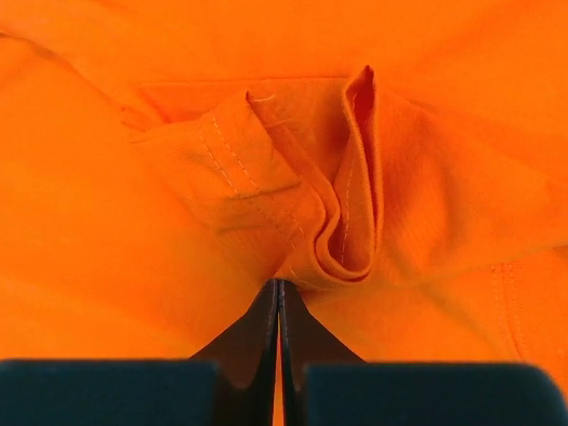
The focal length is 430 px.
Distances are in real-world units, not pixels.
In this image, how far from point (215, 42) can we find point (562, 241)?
134 millimetres

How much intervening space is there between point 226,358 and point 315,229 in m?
0.069

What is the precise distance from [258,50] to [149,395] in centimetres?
14.0

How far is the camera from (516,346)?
16.9cm

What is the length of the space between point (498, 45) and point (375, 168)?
5.9 cm

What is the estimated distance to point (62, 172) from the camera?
0.577 feet

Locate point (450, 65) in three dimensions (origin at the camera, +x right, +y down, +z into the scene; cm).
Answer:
(5.7, -5.0, 14.6)

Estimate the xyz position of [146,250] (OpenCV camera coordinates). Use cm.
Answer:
(-5.8, 1.6, 17.9)

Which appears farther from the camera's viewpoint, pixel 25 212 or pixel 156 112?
pixel 25 212

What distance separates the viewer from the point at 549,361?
16.8 centimetres

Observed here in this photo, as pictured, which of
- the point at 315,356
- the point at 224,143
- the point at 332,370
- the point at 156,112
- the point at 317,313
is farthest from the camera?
the point at 317,313

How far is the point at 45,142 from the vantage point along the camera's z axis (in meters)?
0.173

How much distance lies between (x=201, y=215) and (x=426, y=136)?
84 mm

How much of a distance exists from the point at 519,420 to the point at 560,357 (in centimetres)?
17.1

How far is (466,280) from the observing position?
164 millimetres

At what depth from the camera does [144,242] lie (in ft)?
0.586

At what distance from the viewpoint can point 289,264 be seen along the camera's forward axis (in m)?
0.150

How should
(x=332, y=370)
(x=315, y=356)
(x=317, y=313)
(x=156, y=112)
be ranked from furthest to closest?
(x=317, y=313), (x=156, y=112), (x=315, y=356), (x=332, y=370)

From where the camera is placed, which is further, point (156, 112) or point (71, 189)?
point (71, 189)

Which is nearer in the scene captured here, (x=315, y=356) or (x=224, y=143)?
(x=315, y=356)

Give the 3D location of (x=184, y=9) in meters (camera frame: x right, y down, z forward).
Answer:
(-0.035, -0.072, 0.152)

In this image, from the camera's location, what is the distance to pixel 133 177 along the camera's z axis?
0.172 meters

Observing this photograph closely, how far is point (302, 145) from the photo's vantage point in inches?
5.92
